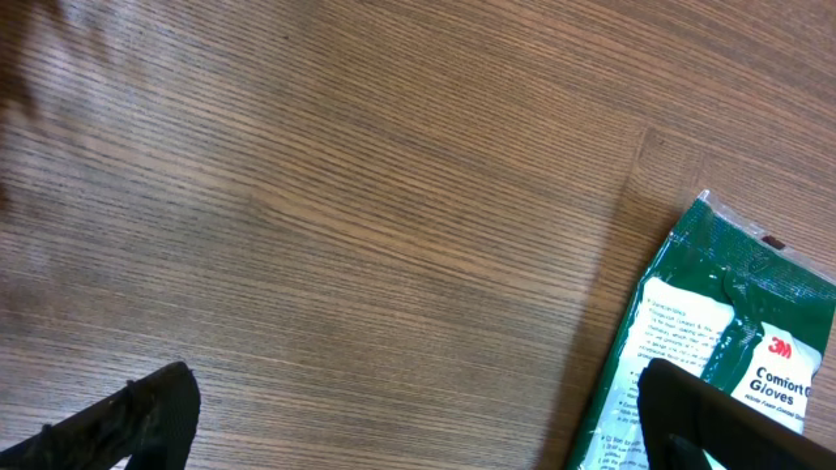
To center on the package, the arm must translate right.
